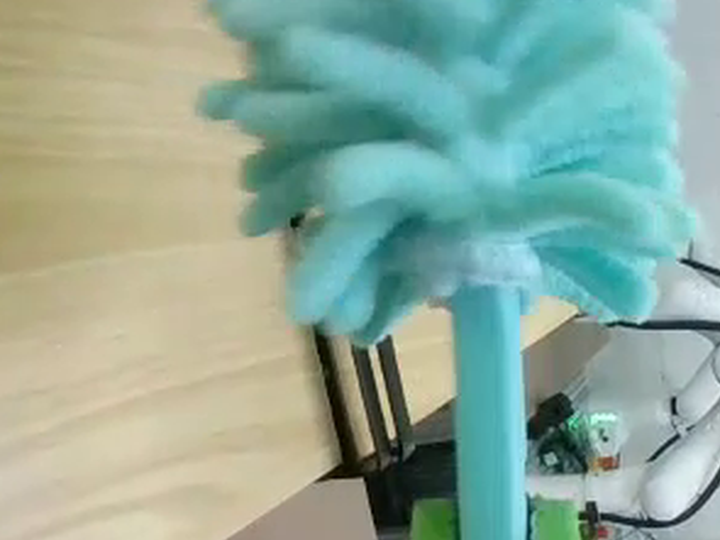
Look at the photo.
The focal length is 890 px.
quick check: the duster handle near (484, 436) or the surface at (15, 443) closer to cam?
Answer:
The duster handle near (484, 436).
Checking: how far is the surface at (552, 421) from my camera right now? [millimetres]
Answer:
Approx. 2123 mm.
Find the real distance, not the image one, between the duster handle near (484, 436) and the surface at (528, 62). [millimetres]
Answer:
Approx. 58 mm.
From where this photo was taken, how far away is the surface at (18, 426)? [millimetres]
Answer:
Approx. 185 mm.
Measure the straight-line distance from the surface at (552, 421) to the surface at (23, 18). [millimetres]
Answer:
Approx. 2043 mm.
